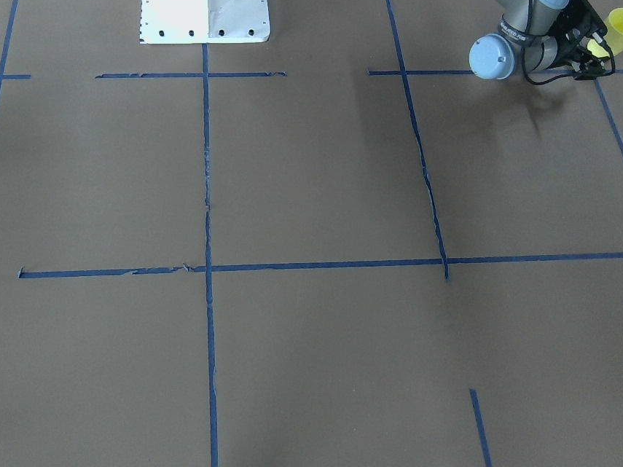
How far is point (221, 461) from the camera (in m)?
0.721
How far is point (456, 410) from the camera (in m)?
0.756
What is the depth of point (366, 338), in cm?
80.2
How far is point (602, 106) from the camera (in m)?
1.012
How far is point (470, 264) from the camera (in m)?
0.858
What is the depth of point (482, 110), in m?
0.994
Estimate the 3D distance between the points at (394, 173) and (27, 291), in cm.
66.3
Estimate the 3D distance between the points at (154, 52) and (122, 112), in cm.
15.4
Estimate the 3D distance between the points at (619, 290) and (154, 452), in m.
0.798
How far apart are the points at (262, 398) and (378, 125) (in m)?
0.543
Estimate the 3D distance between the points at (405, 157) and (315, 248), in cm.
25.8
